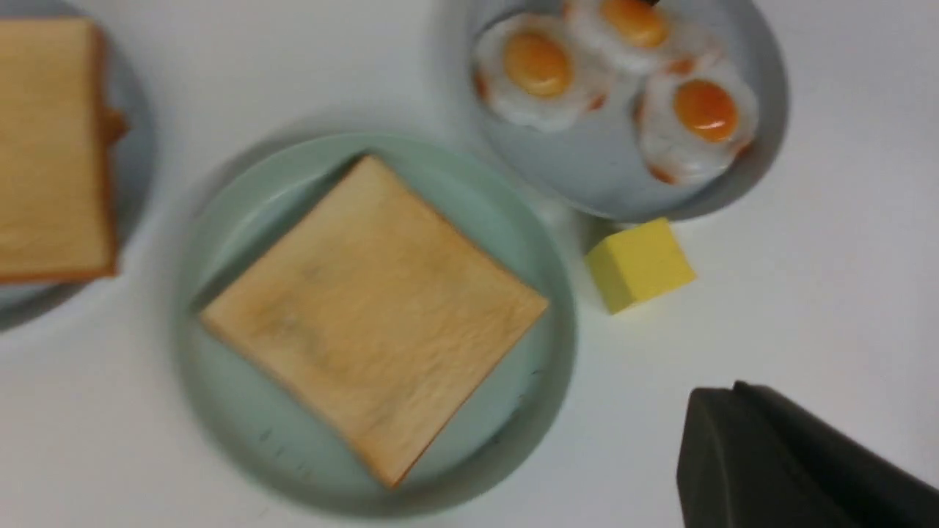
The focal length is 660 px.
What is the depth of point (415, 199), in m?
0.325
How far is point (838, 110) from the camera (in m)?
0.404
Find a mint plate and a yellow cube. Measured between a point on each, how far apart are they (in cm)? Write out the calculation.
Mint plate: at (242, 212), depth ≈ 32.5 cm
Yellow cube: at (638, 265), depth ≈ 31.9 cm
Gap across the image ≈ 19.4 cm
Depth gap = 32.5 - 31.9 = 0.6 cm
Straight-line distance = sqrt(gap across the image^2 + depth gap^2) = sqrt(19.4^2 + 0.6^2) = 19.4 cm
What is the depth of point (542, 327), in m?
0.335
